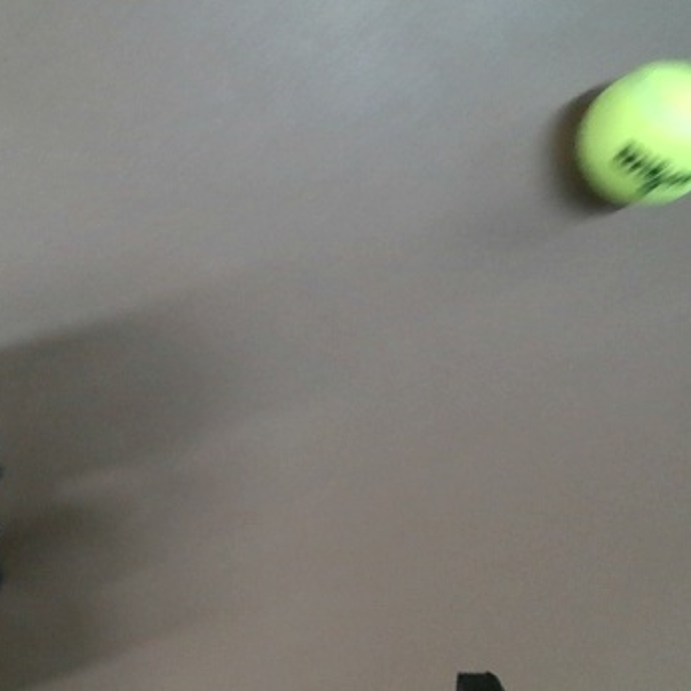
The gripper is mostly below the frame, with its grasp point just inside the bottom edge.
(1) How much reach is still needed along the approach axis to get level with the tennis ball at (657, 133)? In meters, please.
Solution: It's 0.220 meters.
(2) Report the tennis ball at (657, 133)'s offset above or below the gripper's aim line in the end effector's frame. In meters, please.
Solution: It's 0.165 meters up in the gripper's frame.
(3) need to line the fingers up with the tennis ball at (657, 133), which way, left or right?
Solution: Pretty sure it's right.
